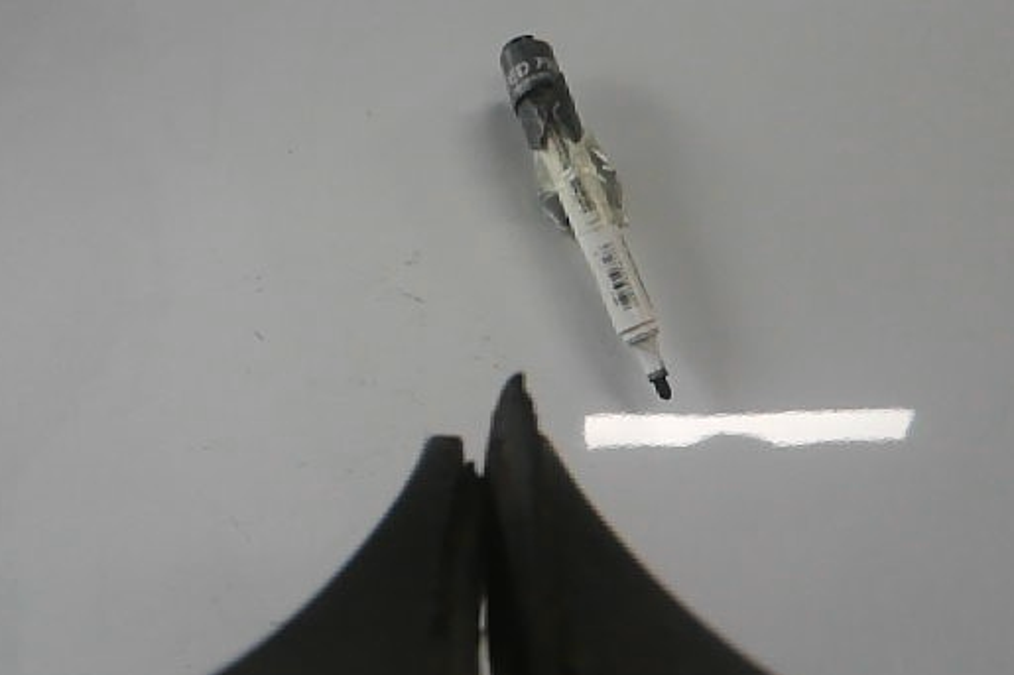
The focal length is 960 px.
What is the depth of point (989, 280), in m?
0.349
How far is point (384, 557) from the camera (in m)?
0.092
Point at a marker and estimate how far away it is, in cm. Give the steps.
Pixel: (579, 189)
Opposite edges: (534, 38), (623, 338)
Apparent size = sqrt((623 - 534)**2 + (338 - 38)**2) = 313 px
Real size ~ 11.0 cm
Depth = focal length * real size / apparent size = 960 * 11.0 / 313 = 33.7 cm
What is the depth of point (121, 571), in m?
0.334
